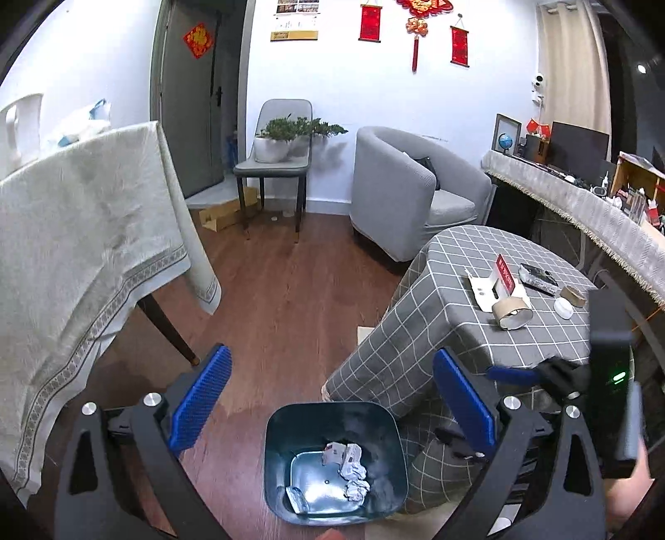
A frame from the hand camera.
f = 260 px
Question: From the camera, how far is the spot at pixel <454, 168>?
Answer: 1.32m.

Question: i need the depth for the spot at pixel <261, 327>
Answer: 0.91m.

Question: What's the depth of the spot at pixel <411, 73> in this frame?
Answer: 1.22m.

